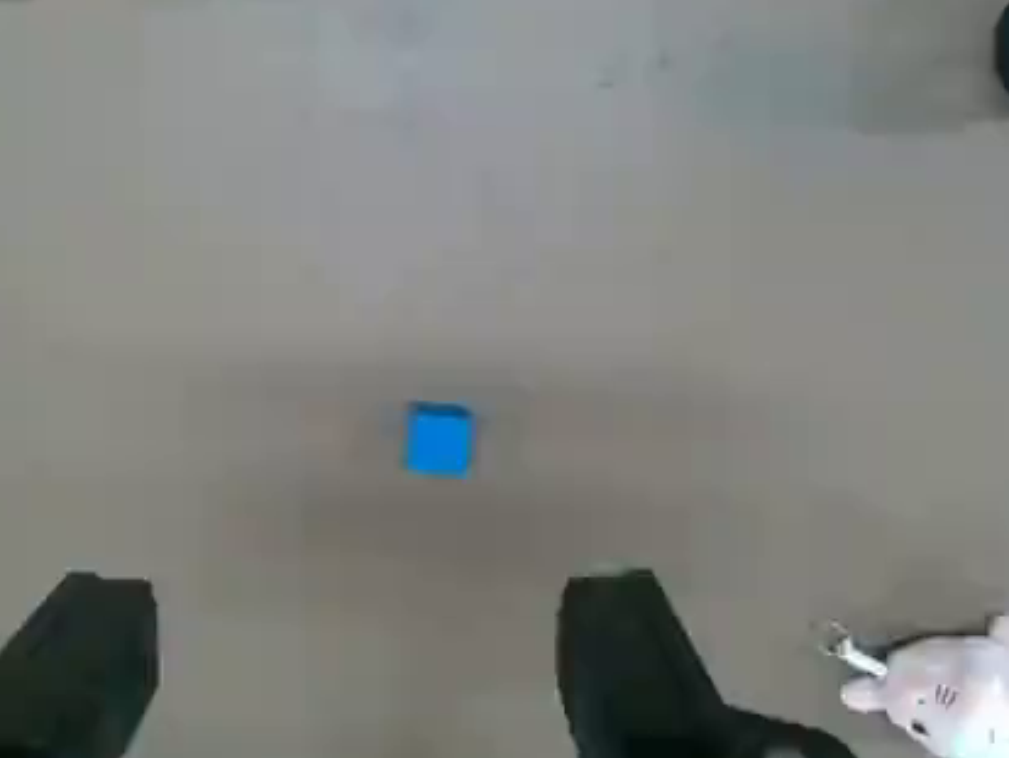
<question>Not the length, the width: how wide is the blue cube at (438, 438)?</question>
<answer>About 1.5 inches</answer>
